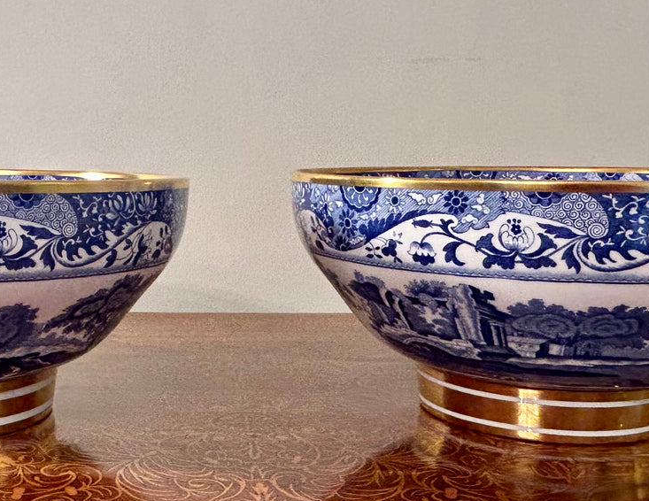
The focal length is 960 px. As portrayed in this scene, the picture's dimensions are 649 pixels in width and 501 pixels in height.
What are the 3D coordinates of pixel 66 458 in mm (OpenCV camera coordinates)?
(-160, 129, 586)

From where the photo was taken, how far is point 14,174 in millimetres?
823

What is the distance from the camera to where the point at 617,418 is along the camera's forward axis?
63 cm

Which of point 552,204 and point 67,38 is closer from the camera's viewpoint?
point 552,204

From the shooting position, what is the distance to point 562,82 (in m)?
1.61

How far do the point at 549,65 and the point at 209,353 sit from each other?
0.93m

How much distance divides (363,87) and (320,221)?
0.97 metres

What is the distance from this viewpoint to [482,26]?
1.58 m

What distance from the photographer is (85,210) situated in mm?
542

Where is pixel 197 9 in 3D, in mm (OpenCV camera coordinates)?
(-200, -379, 1510)

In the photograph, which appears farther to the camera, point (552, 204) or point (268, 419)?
point (268, 419)

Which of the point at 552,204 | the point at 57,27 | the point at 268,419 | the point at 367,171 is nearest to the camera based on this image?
the point at 552,204

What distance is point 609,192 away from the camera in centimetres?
52

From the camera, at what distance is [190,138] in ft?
5.06

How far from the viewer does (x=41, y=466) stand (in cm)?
57

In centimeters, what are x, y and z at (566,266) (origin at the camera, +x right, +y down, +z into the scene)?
(13, 1, 53)

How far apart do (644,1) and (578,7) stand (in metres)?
0.11

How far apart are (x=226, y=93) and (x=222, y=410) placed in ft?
3.00

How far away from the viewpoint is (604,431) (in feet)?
2.08

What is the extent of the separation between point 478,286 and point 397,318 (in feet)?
0.23

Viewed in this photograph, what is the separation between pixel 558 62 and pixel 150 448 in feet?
3.89

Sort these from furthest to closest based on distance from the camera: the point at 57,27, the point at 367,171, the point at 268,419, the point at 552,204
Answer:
1. the point at 57,27
2. the point at 367,171
3. the point at 268,419
4. the point at 552,204
